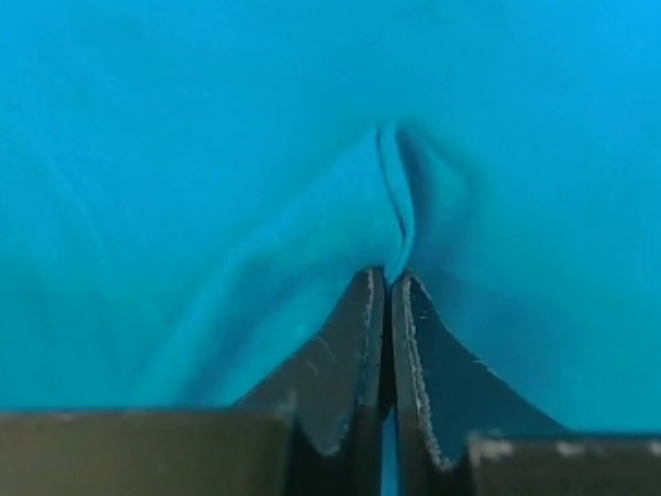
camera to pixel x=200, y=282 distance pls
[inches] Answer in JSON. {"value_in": 6.6}
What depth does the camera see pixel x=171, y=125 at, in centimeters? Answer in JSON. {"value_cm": 16.0}
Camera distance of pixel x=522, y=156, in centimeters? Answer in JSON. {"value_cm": 14.3}
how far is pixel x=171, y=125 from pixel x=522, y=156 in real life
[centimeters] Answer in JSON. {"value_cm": 7.6}
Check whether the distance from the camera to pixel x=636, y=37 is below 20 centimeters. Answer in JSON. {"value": true}
